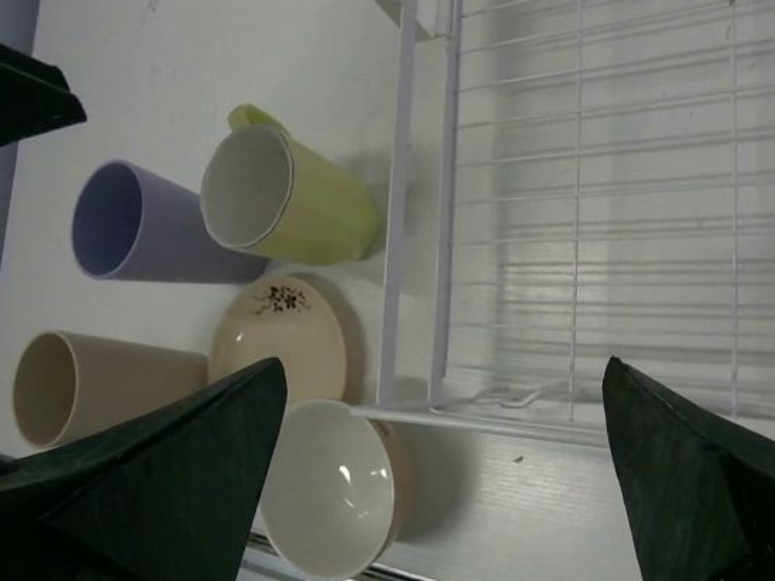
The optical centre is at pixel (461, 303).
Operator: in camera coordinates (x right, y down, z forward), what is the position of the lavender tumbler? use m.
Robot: -0.273, -0.062, 0.438
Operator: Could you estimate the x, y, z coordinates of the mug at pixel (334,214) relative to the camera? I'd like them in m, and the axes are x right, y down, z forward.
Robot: -0.087, -0.061, 0.383
